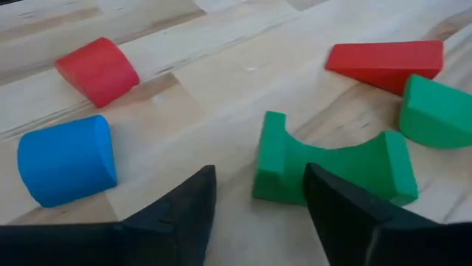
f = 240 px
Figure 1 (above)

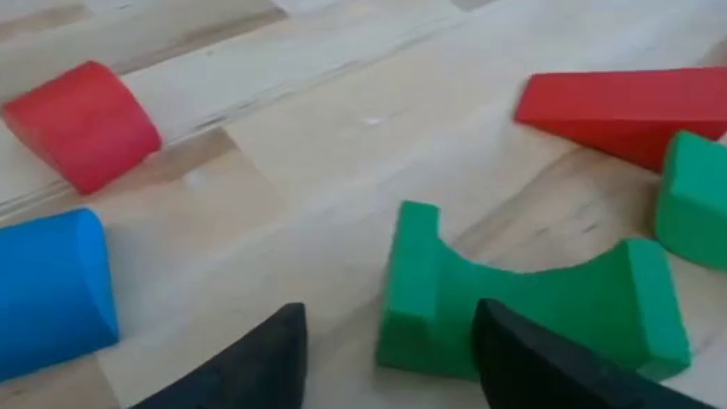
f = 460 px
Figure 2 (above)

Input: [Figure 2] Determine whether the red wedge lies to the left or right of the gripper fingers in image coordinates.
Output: right
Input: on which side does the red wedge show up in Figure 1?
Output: right
